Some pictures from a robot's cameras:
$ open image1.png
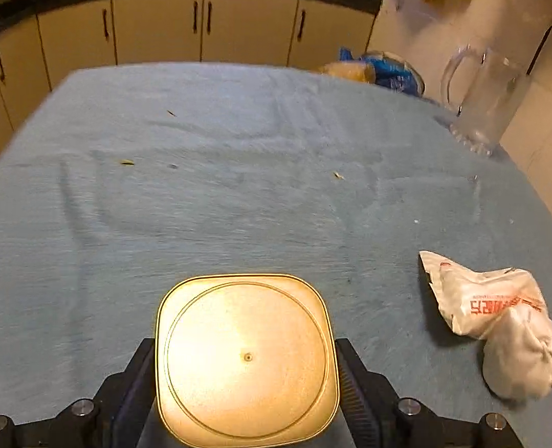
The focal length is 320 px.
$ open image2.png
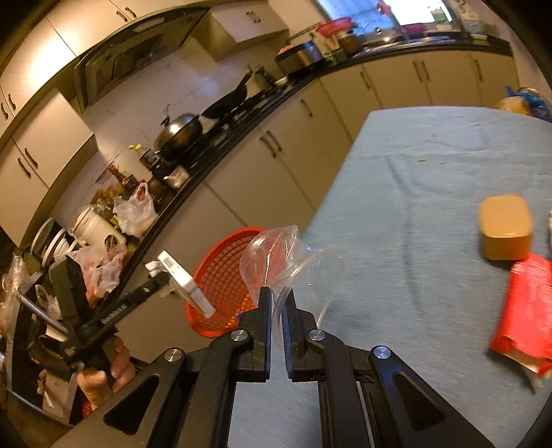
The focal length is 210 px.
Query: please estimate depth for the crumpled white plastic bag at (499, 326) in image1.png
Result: It's roughly 15.2 cm from the lens.
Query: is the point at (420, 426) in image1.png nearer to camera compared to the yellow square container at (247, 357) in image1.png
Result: Yes
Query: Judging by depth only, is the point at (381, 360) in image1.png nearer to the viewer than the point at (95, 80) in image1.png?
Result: Yes
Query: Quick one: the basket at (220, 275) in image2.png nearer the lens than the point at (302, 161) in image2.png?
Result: Yes
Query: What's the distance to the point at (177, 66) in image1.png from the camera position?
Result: 37.5 cm.
